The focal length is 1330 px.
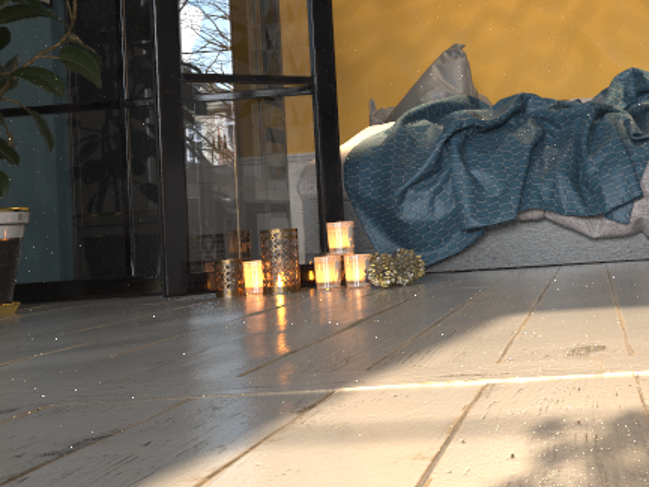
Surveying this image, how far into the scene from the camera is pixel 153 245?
176 inches

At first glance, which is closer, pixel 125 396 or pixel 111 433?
pixel 111 433

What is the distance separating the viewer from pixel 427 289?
3.63 metres

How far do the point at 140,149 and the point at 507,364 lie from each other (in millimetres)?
3058

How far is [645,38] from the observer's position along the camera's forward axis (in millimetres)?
6698

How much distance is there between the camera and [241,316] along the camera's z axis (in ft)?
9.54

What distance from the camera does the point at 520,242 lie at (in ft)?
15.5

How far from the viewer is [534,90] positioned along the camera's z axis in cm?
682

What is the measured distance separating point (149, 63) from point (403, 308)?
1959mm

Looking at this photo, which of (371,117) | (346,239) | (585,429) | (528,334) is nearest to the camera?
(585,429)

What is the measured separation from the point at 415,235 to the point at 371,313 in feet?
6.73

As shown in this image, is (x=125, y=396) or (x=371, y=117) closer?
(x=125, y=396)

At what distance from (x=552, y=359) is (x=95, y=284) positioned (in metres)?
3.09

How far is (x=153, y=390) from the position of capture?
1564 mm

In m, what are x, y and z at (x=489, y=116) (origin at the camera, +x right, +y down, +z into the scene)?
(0.61, -0.47, 4.86)

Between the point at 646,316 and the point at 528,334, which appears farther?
the point at 646,316

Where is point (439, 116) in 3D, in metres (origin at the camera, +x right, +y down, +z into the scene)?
(0.44, -0.49, 5.09)

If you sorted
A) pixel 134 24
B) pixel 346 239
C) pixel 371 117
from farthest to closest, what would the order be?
1. pixel 371 117
2. pixel 134 24
3. pixel 346 239

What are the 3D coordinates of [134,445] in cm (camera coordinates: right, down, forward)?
(-16, 17, 115)

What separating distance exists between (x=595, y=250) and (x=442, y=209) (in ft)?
1.85

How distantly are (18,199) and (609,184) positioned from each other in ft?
6.51

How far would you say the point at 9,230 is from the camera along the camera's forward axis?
383 cm

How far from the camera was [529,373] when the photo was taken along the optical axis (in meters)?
1.44
